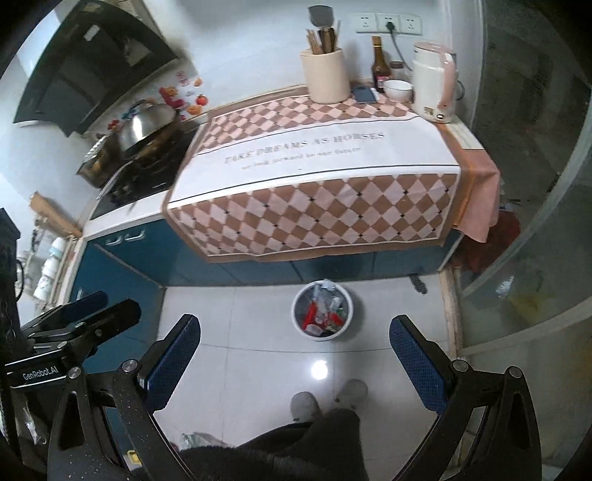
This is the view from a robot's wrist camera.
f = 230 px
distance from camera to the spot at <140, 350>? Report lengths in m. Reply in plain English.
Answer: In this image, the depth of the spot at <140, 350> is roughly 1.085 meters.
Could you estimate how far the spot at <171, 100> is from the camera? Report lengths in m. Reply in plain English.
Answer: The distance from the camera to the spot at <171, 100> is 0.772 meters.
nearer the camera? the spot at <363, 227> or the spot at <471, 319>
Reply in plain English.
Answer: Checking the spot at <363, 227> against the spot at <471, 319>, the one with less depth is the spot at <363, 227>.
